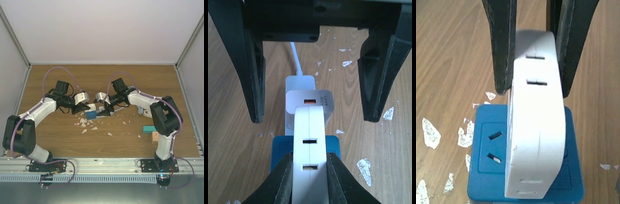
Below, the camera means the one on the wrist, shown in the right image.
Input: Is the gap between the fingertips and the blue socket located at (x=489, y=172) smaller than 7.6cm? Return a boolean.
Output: True
